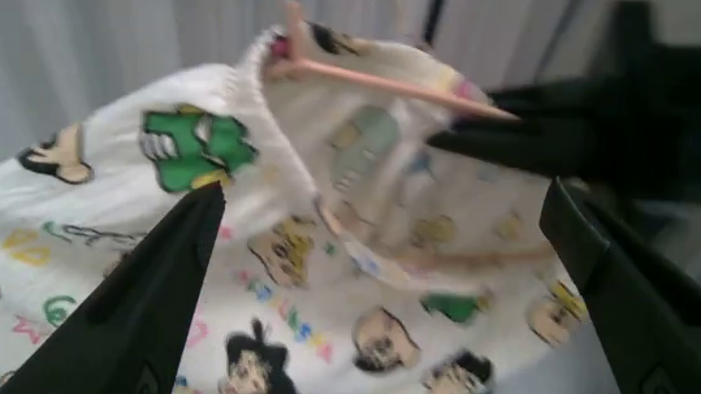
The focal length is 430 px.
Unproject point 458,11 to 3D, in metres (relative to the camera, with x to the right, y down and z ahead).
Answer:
(0.348, -0.604, 1.375)

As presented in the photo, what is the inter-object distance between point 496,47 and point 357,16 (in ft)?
1.913

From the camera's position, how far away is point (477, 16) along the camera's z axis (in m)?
1.419

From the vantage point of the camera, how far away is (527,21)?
1501mm

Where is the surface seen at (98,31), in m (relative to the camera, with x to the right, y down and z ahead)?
(-0.613, -0.401, 1.011)

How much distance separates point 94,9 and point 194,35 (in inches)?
9.07

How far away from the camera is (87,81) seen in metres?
1.088

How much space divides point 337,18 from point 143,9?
51.9 centimetres

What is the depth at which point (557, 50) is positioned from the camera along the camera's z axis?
158.2 cm

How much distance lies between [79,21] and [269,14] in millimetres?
456

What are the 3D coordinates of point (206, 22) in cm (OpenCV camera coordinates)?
(-38.0, -45.6, 110.2)

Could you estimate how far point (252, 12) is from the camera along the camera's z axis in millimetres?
1131

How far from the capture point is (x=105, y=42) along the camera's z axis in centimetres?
103.5

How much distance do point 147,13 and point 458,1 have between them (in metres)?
0.914

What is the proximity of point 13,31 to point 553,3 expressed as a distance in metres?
1.598

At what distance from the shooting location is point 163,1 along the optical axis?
1.025 metres

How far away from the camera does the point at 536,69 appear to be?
5.509 feet

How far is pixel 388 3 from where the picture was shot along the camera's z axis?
4.167 ft
